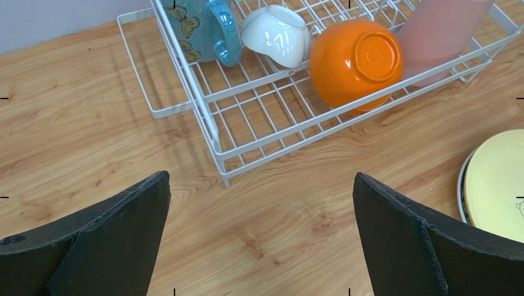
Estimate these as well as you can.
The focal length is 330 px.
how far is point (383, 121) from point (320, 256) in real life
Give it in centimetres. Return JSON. {"value_cm": 20.8}
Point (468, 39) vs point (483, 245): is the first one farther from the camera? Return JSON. {"value": true}
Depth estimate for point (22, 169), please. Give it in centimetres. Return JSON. {"value_cm": 41.7}
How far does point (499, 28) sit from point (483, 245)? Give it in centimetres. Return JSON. {"value_cm": 62.8}
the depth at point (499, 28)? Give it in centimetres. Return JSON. {"value_cm": 54.1}
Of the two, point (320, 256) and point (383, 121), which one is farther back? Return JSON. {"value": "point (383, 121)"}
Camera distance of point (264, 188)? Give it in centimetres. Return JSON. {"value_cm": 41.4}
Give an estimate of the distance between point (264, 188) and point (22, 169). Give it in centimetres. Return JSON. {"value_cm": 31.4}
